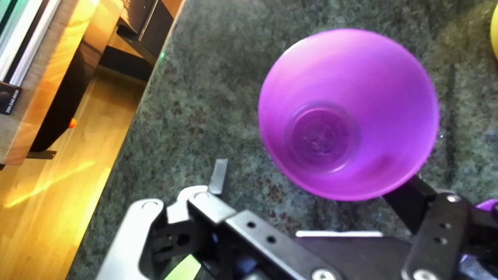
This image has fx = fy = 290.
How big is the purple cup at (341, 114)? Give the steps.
Physical size ≈ 7.6 cm
Edge pixels: (258, 114), (438, 114)
Apparent size = 438 − 258 = 180 px
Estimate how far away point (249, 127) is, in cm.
21.4
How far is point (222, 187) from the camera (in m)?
0.126
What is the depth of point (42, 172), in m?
1.235
